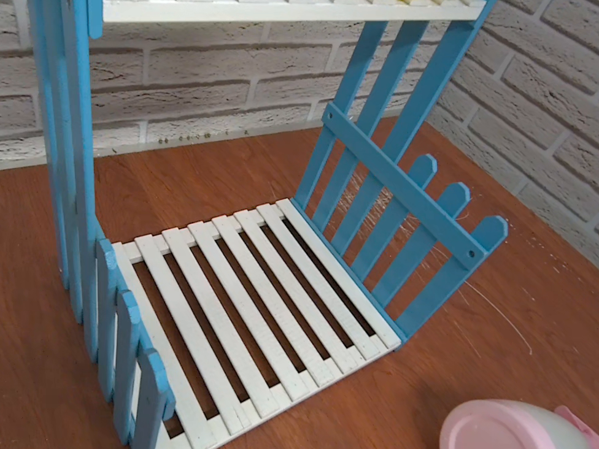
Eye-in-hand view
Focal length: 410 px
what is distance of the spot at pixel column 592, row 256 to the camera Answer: 0.746 m
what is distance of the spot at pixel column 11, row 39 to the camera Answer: 0.394 m
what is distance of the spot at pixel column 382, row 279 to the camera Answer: 0.452 m
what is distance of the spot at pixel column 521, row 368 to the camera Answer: 0.498 m
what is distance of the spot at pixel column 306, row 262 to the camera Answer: 0.472 m
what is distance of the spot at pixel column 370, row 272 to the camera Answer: 0.514 m
